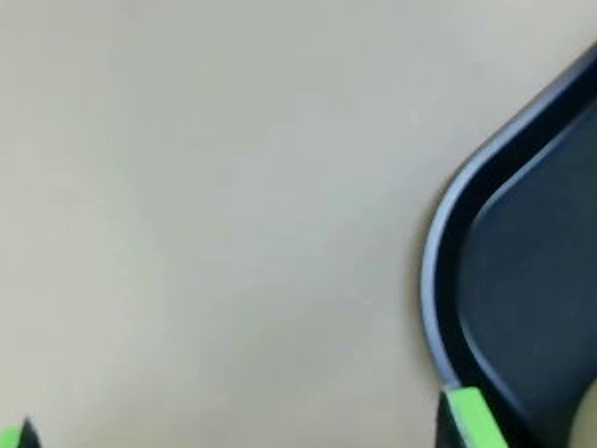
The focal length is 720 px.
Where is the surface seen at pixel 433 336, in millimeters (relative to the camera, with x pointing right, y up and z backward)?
(45, -37, -235)

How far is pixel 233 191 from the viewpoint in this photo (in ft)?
0.803

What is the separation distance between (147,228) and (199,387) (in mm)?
57

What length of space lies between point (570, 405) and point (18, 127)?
0.219 meters

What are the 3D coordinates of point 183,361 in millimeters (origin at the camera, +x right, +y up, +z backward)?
(-38, -47, -239)

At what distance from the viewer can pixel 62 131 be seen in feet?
0.821

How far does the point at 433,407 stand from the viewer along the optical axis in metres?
0.233

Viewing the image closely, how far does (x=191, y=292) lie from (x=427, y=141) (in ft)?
0.311

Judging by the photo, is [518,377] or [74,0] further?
[74,0]

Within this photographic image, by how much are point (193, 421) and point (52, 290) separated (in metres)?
0.067

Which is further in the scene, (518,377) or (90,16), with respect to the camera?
(90,16)

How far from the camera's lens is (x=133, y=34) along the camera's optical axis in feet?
0.832

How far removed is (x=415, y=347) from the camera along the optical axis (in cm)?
23.6

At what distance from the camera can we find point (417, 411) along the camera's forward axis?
0.766 feet

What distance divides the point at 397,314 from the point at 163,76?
4.57 inches

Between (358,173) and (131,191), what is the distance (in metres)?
0.078

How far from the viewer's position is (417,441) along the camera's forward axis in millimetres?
232

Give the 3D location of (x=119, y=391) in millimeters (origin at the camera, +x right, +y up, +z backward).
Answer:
(-60, -58, -238)

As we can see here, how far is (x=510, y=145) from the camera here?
0.240 m

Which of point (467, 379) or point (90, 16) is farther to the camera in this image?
point (90, 16)

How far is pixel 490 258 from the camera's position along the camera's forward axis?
0.237 meters
